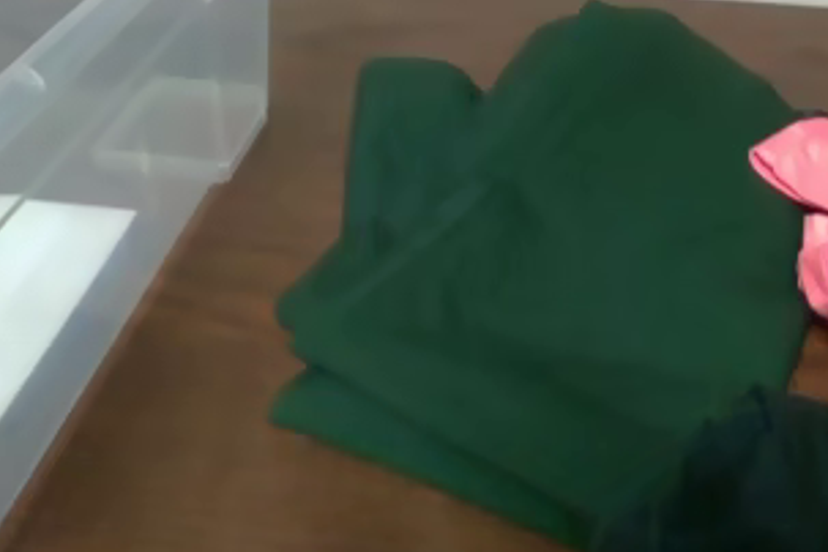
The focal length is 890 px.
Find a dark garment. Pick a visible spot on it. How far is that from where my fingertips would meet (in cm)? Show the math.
Where the fingertips would meet: pixel (416, 548), depth ≈ 9.5 cm
Dark garment: pixel (545, 310), depth ≈ 31.5 cm
Forward = object depth - fingertip depth = 31.5 - 9.5 = 22.0 cm
Right of the fingertips ≈ 4.5 cm
Down from the fingertips ≈ -0.4 cm
Total distance = √(forward² + right² + down²) = √(22.0² + 4.5² + (-0.4)²) = 22.5 cm
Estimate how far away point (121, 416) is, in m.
0.31
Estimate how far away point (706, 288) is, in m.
0.33
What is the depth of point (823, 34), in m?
0.56
